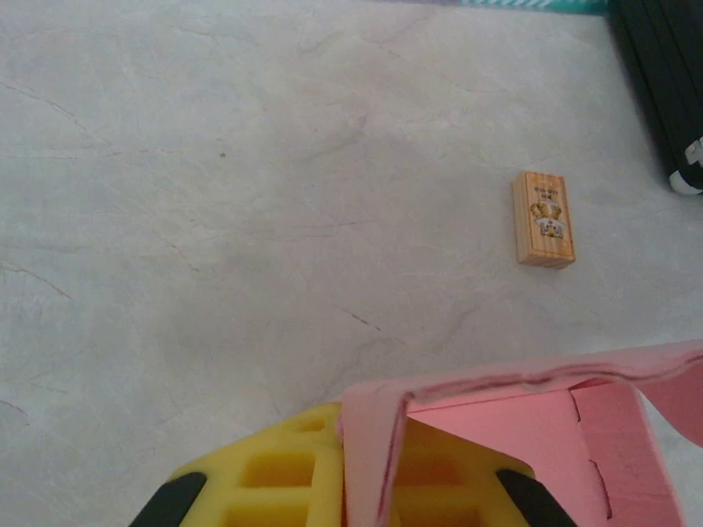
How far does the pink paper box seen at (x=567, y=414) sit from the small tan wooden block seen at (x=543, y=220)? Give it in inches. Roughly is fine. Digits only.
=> 4
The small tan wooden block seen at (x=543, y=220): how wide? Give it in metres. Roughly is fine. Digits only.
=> 0.03
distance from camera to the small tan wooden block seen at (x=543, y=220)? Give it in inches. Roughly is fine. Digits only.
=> 10
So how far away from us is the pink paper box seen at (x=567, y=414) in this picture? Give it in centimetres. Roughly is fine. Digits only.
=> 23
